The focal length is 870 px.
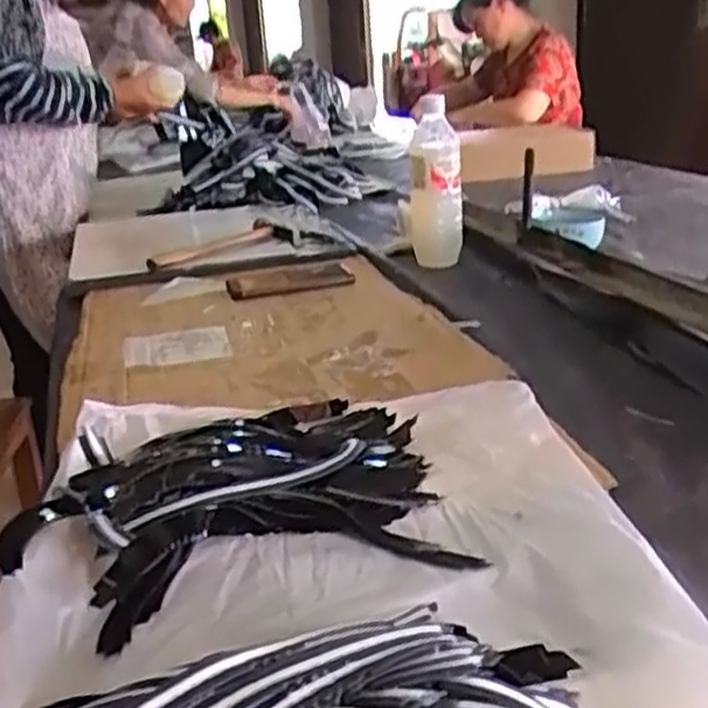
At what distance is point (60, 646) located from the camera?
1.574 ft

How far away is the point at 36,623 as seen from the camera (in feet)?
1.598

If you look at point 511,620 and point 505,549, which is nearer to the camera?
point 511,620

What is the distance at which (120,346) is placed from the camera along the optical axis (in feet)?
3.217

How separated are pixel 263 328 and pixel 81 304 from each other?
1.060 ft

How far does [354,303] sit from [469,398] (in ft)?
1.202

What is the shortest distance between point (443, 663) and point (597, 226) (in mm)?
969

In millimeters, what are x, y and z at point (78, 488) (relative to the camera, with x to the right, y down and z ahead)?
(-180, 88, 571)

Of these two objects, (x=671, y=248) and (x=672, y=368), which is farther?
(x=671, y=248)

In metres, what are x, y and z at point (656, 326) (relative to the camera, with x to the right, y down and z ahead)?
(0.294, -0.027, 0.845)

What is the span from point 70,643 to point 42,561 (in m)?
0.064

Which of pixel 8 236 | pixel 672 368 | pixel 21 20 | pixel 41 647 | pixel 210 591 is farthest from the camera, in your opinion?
pixel 8 236

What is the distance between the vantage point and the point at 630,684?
0.422 meters

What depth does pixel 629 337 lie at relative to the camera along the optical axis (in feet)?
2.855

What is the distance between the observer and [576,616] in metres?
0.475

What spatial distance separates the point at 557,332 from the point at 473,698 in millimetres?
625

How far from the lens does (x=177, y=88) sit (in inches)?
69.96

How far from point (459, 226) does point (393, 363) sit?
1.422ft

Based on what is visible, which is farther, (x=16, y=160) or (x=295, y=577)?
(x=16, y=160)

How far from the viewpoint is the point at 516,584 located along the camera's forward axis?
1.663ft

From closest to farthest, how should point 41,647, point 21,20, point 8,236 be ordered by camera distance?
point 41,647
point 21,20
point 8,236

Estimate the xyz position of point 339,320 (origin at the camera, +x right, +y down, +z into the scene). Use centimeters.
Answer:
(-1.7, -3.9, 101.0)

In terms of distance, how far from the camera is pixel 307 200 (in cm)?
175.1
